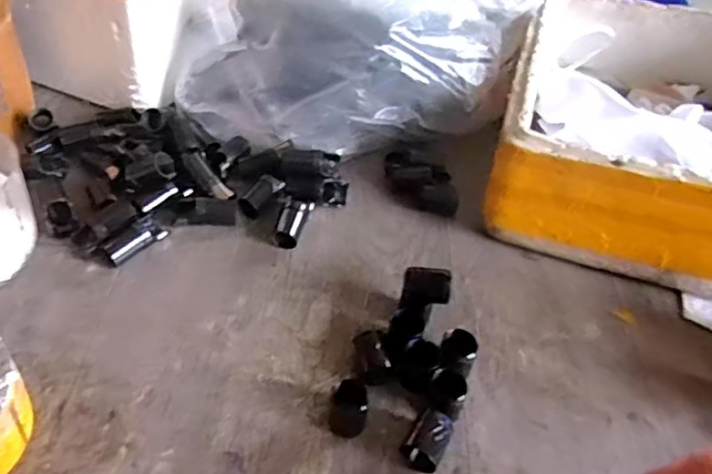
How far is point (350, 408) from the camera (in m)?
0.370
